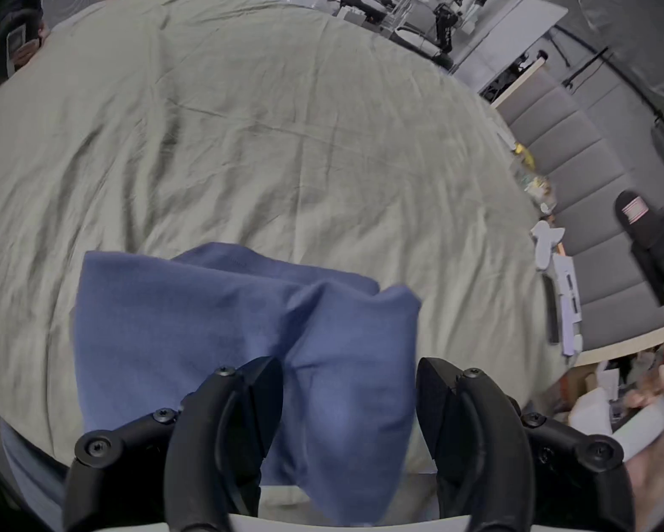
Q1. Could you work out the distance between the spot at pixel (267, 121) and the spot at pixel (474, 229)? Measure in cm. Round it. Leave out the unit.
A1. 34

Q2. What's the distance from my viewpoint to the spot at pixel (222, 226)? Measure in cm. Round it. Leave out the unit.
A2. 19

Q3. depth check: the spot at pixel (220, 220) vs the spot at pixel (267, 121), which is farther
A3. spot at pixel (267, 121)

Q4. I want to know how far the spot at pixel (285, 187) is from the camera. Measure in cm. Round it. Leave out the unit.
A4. 23

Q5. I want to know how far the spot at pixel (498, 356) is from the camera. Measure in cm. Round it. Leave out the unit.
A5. 28

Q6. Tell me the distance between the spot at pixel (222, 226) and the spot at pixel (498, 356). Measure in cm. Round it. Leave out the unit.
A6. 38

